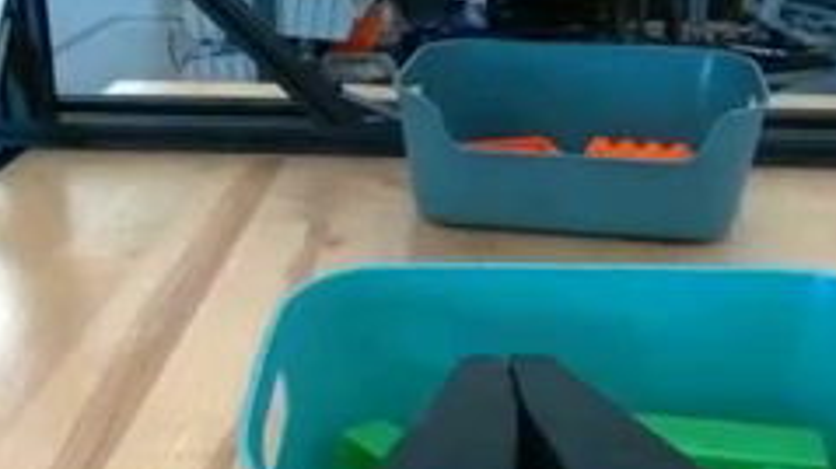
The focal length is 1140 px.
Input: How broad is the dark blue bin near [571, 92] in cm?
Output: approximately 17.8 centimetres
